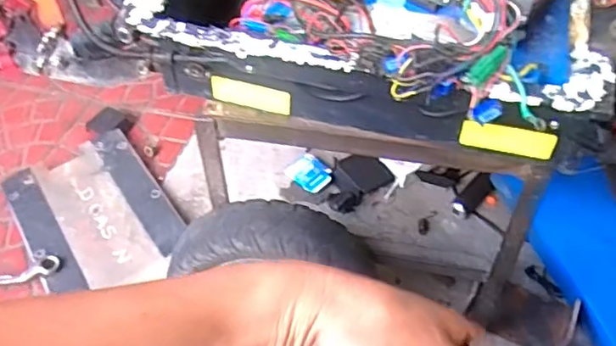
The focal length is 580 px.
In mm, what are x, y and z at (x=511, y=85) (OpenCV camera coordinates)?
(164, -71, 471)

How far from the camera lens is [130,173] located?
100.1cm

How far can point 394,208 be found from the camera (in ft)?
3.196

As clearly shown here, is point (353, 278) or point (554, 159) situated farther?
point (554, 159)

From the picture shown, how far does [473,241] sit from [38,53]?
0.692 m

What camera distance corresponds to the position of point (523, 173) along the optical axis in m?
0.567

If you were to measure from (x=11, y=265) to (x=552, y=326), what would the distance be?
2.730 ft

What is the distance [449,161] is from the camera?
0.567 meters

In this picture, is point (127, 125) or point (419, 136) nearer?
point (419, 136)

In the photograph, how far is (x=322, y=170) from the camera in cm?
100.5

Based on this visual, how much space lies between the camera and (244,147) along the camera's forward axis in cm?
107.0

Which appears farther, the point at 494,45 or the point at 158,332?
the point at 494,45

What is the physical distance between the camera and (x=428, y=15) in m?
0.573

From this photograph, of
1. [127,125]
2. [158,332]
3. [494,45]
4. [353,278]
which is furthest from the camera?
[127,125]

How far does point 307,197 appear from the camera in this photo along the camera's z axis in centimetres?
97.9

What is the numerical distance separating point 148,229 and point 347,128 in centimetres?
47.1

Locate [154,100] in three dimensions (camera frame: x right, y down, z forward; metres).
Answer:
(-0.307, -0.146, 1.169)

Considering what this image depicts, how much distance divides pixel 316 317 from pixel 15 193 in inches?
34.92

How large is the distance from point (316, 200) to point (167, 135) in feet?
1.044

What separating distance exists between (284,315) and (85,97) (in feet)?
3.424

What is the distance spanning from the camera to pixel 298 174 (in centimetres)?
100.4

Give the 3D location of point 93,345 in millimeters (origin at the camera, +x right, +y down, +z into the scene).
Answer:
(-81, 65, 219)

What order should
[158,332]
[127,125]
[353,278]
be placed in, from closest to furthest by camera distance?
[158,332]
[353,278]
[127,125]
